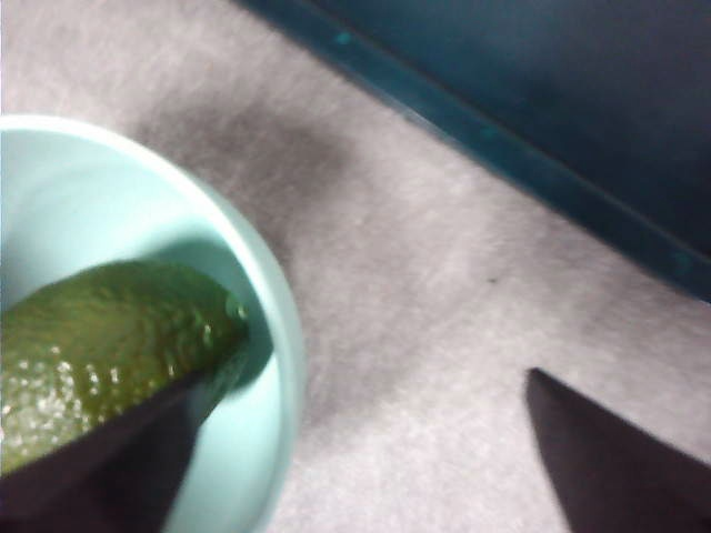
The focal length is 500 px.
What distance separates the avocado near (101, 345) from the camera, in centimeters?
10.8 centimeters
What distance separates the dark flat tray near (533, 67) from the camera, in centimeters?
13.7 centimeters
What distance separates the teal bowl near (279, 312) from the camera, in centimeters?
10.1 centimeters
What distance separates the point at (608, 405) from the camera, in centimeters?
14.5 centimeters
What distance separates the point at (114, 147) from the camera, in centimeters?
10.3 centimeters
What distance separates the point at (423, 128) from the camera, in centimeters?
14.6 centimeters
